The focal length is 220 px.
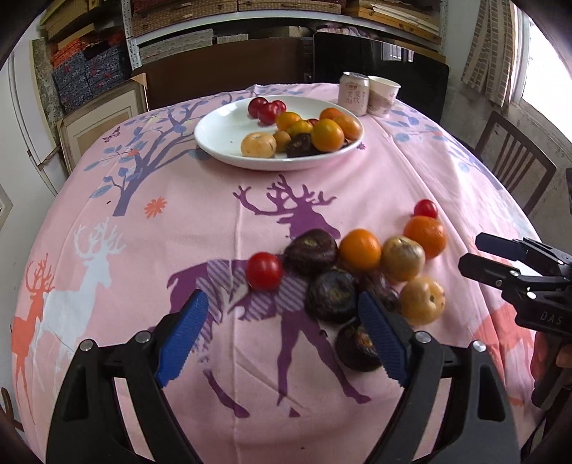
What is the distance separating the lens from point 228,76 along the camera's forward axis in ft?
2.857

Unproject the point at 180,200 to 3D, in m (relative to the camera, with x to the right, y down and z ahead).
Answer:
(-0.120, -0.041, 0.236)

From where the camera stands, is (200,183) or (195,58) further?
(195,58)

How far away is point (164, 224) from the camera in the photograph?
0.701ft

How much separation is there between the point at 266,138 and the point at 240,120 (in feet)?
0.484

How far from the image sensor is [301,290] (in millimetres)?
174

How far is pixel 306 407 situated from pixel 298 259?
4.38 inches

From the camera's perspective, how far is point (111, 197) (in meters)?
0.247

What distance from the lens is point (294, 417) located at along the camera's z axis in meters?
0.111

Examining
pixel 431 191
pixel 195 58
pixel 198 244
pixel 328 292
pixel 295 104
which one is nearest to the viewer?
pixel 328 292

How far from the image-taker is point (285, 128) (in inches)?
11.81

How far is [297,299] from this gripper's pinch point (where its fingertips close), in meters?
0.043

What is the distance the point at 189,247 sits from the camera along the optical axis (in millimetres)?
197

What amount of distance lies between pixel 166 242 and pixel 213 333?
10.6 centimetres

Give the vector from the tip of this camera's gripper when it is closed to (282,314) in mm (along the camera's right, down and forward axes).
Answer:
(0, 26, 31)

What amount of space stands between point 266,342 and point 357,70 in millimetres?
2720

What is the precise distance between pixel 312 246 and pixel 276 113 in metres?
0.260

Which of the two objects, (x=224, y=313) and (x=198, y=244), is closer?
(x=224, y=313)

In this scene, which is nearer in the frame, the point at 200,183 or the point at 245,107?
the point at 200,183

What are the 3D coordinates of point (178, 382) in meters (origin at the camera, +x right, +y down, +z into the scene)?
(-0.078, 0.110, 0.124)

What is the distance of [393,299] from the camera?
0.133m

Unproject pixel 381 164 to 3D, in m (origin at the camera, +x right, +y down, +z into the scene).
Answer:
(0.142, -0.103, 0.282)

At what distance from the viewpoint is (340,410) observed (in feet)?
0.369

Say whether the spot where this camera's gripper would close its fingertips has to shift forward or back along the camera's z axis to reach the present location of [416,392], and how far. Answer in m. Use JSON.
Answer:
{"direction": "back", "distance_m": 0.088}

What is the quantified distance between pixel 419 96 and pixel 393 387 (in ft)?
5.016

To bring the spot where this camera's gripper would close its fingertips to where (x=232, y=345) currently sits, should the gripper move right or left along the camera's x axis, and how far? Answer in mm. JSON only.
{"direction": "left", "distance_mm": 37}

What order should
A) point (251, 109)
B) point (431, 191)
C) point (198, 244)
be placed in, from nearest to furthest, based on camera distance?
point (198, 244), point (431, 191), point (251, 109)
